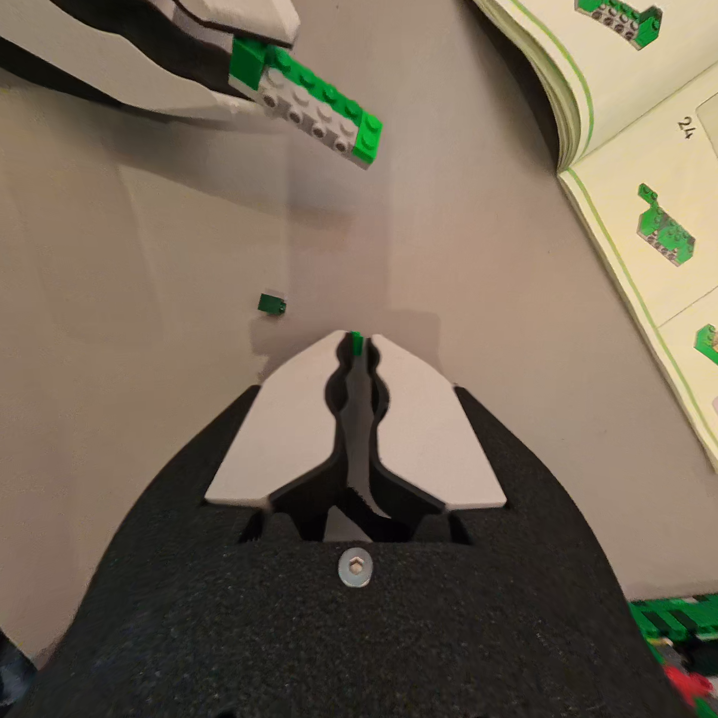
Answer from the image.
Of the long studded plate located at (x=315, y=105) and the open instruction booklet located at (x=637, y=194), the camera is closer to the long studded plate.
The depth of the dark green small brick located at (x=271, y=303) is 14 centimetres.
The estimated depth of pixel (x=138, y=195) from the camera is 14 centimetres.
